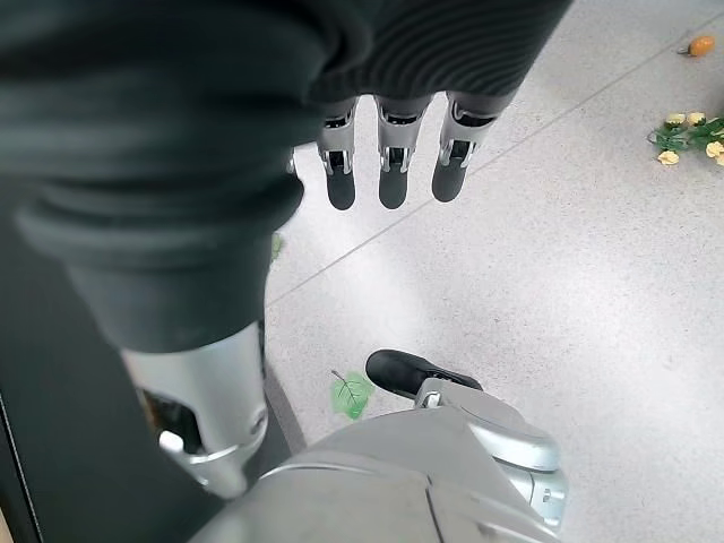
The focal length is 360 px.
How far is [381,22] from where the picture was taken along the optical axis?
0.063 m

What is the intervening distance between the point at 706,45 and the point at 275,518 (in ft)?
3.223

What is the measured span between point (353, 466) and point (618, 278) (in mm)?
635

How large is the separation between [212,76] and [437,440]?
13.5 centimetres

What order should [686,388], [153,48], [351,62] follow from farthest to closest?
[686,388]
[351,62]
[153,48]

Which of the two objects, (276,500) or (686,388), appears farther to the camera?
(686,388)

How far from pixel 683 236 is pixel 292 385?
679mm

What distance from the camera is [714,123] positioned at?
22.27 inches

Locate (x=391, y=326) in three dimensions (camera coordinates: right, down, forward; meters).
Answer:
(0.082, 0.065, 0.619)

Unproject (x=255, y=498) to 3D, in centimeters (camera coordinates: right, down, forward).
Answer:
(-2.2, 5.2, 8.8)

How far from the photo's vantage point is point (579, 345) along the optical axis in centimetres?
55.7

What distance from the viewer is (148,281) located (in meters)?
0.056

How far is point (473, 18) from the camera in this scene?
0.066m

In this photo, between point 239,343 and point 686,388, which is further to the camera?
point 686,388

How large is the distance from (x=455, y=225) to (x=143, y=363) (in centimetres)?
62.8

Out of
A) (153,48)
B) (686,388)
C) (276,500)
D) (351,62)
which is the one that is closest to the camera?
(153,48)

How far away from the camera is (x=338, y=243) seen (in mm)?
672

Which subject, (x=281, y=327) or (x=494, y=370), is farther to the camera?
(x=281, y=327)

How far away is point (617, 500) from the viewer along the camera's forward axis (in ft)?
1.672

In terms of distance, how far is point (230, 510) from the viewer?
0.087 metres

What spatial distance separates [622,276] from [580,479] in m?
0.314

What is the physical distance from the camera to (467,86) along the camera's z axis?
0.088m

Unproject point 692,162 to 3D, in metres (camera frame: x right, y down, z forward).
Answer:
(0.573, -0.208, 0.583)
